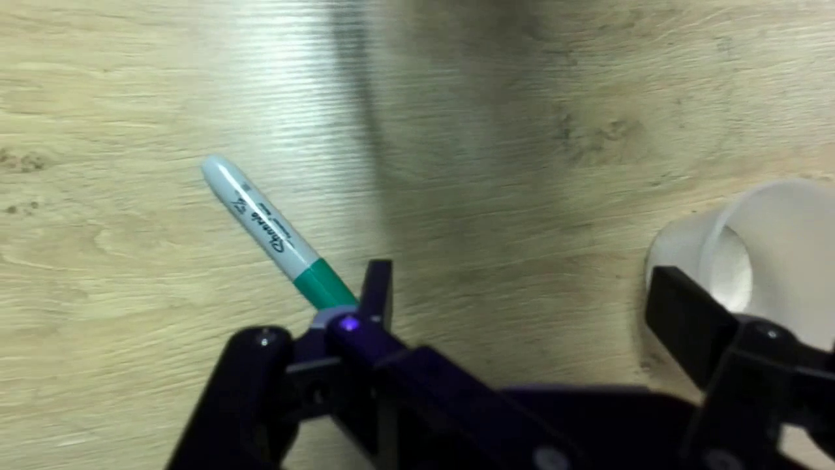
the marker how wide approximately 2.2 cm
Depth reading at the marker? approximately 29.4 cm
What is the real-world size of the marker at its longest? approximately 12.1 cm
